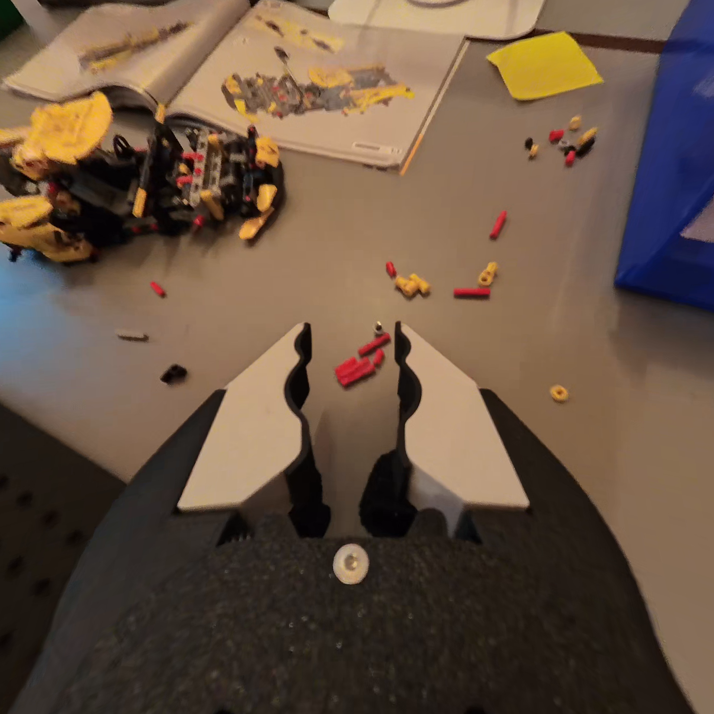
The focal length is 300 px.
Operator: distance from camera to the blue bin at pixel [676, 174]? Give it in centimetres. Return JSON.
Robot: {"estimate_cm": 15.7}
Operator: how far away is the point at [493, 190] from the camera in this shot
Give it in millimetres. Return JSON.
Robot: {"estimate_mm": 235}
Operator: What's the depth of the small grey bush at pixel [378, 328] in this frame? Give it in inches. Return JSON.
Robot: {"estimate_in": 7.9}
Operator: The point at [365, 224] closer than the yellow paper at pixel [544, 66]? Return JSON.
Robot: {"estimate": true}
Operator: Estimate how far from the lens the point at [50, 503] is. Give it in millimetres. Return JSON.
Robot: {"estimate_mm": 168}
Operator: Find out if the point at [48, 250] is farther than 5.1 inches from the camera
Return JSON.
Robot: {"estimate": true}
